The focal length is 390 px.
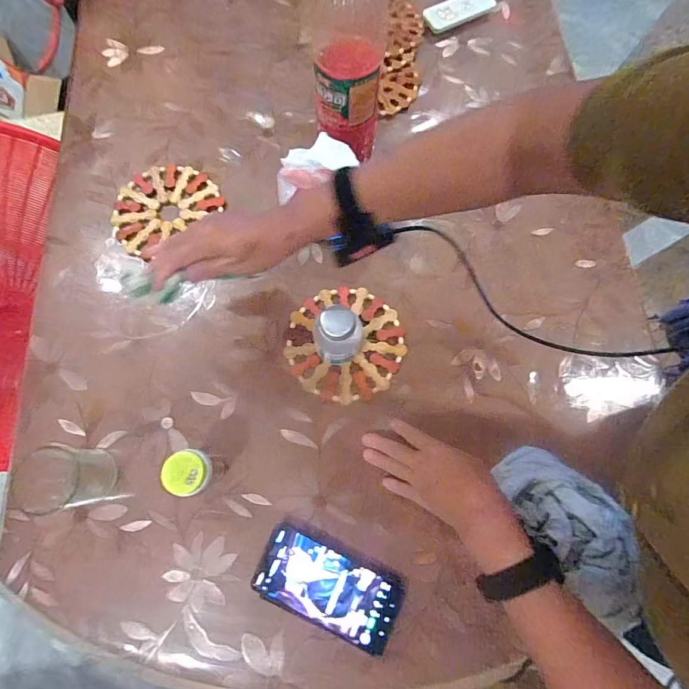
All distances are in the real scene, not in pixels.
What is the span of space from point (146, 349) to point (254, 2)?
0.68 meters

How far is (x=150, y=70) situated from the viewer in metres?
0.68

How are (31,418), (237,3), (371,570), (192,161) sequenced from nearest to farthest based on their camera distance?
(371,570)
(31,418)
(192,161)
(237,3)

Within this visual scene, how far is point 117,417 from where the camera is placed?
50.5cm

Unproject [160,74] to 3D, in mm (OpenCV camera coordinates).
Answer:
(-319, -468, 673)

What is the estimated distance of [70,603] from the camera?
0.45 meters

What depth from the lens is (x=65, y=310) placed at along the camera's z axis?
0.55m

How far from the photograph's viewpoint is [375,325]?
54.0 centimetres

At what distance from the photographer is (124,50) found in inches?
26.97

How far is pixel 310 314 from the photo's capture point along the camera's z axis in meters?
0.54

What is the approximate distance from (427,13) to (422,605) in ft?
3.04

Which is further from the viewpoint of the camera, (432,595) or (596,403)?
(596,403)

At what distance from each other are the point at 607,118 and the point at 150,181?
0.60 metres

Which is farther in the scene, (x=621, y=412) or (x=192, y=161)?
(x=192, y=161)

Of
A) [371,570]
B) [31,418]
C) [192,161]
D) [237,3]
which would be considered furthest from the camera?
[237,3]

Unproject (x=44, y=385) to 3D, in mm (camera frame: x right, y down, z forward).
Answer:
(-399, 54, 517)

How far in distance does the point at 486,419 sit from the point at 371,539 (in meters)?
0.21

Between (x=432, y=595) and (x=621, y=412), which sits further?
(x=621, y=412)

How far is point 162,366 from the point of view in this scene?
1.731 feet

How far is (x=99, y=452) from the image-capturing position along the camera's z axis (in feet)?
1.61

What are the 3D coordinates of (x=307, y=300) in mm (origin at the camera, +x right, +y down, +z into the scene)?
(-52, -62, 546)

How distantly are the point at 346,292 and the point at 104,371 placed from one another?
1.137 feet

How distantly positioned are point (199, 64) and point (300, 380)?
602 mm
